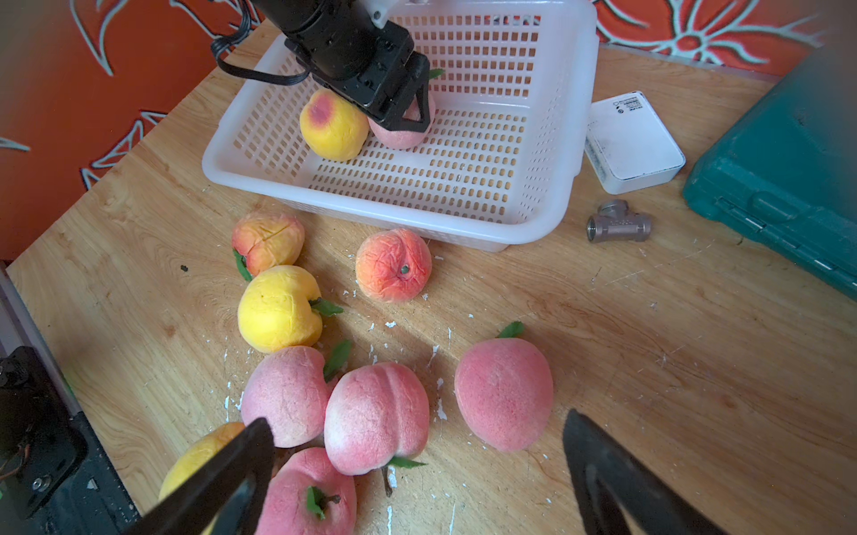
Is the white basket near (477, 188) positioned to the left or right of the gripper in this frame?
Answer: right
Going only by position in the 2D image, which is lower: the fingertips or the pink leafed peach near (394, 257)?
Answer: the fingertips
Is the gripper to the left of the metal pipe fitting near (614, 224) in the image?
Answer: yes
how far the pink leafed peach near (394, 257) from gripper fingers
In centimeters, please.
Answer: 17.9
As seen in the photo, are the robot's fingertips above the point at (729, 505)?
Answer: yes
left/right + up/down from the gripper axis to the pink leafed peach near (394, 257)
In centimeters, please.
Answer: left 2.4, then down 2.7
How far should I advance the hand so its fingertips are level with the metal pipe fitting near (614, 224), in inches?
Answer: 8.1
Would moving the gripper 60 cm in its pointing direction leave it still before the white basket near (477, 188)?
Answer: no
